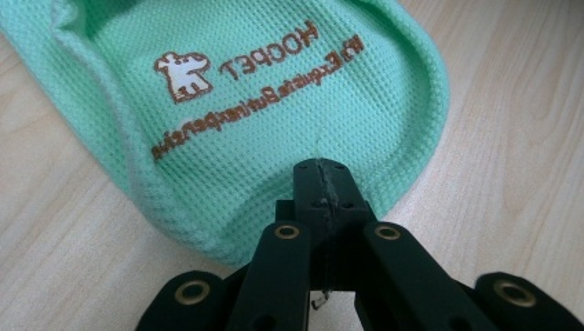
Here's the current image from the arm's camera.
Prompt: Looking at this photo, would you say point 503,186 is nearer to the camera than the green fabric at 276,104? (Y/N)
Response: N.

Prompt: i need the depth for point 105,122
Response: 0.092 m.

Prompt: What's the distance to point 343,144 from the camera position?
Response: 0.101 m.

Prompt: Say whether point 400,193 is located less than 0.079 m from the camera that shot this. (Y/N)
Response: N.

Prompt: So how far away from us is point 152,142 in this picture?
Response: 0.093 m.

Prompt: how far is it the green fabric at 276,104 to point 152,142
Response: 0.042 m.

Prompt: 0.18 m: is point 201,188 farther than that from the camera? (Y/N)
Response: N.

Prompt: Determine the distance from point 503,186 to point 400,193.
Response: 0.063 m.

